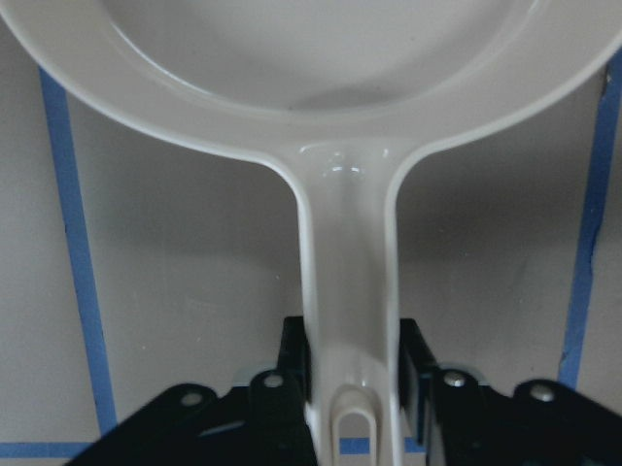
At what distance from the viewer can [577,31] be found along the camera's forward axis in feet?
0.498

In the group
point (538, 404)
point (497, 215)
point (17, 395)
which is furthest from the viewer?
point (17, 395)

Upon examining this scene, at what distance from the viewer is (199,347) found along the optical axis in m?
0.223

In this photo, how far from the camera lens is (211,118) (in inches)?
6.95

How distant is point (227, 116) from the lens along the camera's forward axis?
18.3cm

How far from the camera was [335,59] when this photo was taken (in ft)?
0.604

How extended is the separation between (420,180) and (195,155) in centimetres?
10.0

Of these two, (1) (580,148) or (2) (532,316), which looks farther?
(2) (532,316)

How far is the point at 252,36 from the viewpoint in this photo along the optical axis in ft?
0.594

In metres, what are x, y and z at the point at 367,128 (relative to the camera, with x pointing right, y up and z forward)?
(0.019, 0.039, 0.172)

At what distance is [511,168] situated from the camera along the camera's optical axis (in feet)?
0.664

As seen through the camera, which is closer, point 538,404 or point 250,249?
point 538,404

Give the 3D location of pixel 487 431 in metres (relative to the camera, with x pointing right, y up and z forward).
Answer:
(0.030, -0.036, 0.082)

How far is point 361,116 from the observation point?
0.613ft

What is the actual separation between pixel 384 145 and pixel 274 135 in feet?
0.139

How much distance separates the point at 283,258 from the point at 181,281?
49 mm

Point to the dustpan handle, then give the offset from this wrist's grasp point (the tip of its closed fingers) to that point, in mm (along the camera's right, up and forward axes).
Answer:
(350, 292), offset (0, 17, 5)

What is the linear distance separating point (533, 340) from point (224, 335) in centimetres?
15.2
